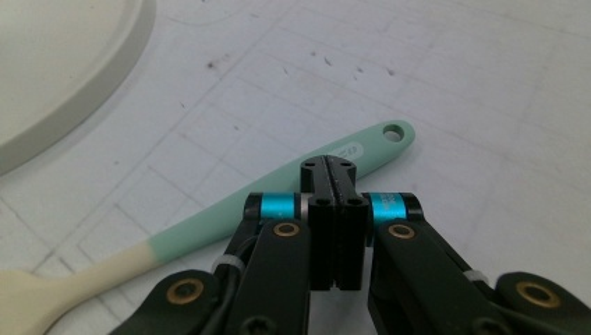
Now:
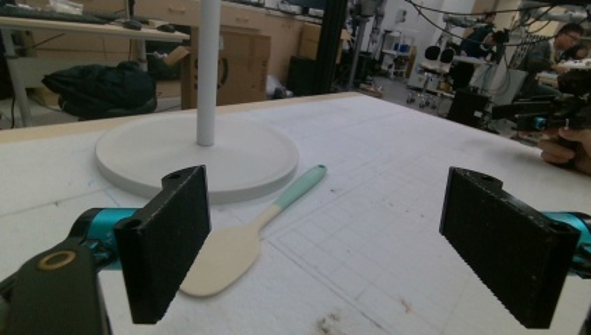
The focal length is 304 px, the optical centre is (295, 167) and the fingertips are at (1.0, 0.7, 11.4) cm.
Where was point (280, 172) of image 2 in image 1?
[110, 47]
